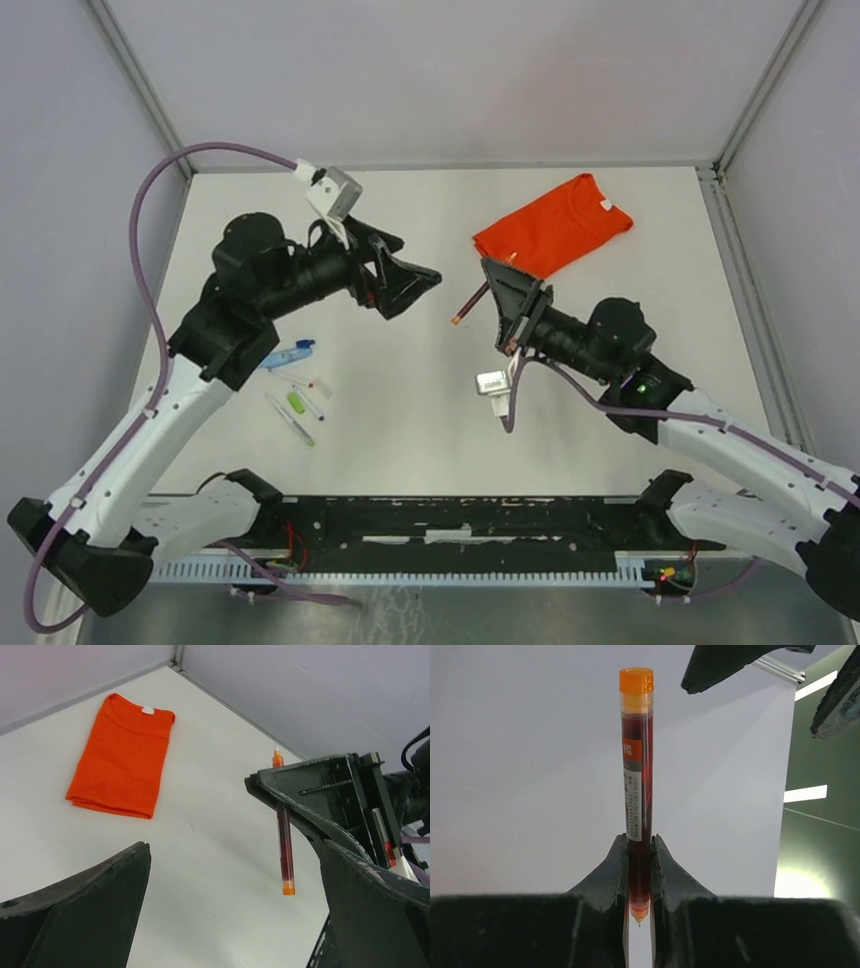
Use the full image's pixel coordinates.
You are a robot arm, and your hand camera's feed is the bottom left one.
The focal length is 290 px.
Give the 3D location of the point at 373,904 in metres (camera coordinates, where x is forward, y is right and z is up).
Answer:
(0.084, 0.048, -0.030)

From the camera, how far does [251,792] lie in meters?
0.231

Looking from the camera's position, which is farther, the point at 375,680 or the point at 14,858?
the point at 375,680

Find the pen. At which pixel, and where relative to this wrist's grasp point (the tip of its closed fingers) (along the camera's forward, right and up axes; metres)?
(283,847), offset (0.072, 0.043, -0.012)

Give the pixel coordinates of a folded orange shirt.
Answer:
(119,756)

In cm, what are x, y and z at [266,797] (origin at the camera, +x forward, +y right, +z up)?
(22.9, 4.2, 0.7)

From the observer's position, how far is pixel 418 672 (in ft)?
1.871

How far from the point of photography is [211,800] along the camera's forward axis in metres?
0.617

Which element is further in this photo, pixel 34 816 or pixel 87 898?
pixel 34 816

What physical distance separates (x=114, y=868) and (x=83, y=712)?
0.655 metres

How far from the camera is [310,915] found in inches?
20.63

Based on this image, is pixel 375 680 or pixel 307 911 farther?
pixel 375 680

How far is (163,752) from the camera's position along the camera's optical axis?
2.101 ft

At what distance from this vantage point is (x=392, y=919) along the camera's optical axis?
2.87 inches

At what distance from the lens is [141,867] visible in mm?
136

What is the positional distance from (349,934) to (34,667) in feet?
2.283

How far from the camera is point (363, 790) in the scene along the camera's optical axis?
24.3 cm

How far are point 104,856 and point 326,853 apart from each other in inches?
17.39

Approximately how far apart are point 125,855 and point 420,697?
0.725 meters
